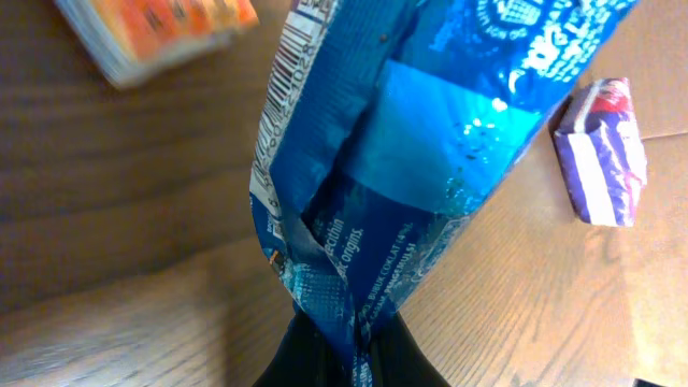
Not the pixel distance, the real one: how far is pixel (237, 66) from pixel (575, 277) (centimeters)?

44.3 centimeters

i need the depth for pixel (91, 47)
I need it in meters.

0.105 meters

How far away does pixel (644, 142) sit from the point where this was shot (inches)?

20.1 inches

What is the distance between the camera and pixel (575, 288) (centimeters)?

40.7 centimeters

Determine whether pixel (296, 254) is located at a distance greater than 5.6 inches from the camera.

nope

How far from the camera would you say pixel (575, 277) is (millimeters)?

411 millimeters

